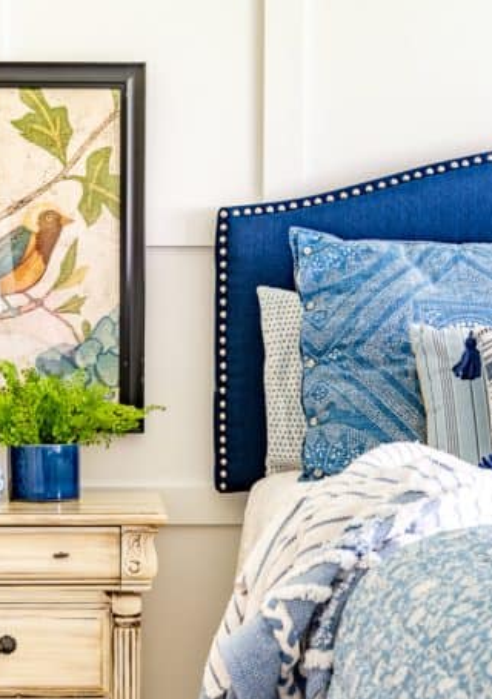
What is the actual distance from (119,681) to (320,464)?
572mm

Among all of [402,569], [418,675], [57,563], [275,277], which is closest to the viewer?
[418,675]

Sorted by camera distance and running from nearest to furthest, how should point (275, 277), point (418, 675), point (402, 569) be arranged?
point (418, 675) → point (402, 569) → point (275, 277)

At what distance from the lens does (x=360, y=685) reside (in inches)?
40.8

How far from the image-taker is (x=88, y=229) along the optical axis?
8.55 ft

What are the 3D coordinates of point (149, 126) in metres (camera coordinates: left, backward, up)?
(0.22, -2.64, 0.52)

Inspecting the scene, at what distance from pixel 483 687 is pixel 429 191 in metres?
1.89

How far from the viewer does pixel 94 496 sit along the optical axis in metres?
2.42

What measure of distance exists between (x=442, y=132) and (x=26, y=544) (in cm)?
136

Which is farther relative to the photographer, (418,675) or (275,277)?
(275,277)

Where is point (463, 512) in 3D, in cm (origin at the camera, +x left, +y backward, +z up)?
(-23, -121, -17)

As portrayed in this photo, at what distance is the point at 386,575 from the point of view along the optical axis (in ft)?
3.65

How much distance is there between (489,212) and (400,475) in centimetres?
136

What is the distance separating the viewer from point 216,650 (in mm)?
1238

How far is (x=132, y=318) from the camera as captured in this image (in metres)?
2.60

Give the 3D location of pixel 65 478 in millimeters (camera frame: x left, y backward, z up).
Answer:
(368, -2294, -263)

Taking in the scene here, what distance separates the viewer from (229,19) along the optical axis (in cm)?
265

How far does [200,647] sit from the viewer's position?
2605 millimetres

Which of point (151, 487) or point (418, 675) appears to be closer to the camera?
point (418, 675)

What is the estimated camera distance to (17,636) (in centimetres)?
212

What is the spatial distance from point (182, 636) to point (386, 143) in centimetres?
124

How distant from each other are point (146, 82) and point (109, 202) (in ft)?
0.97
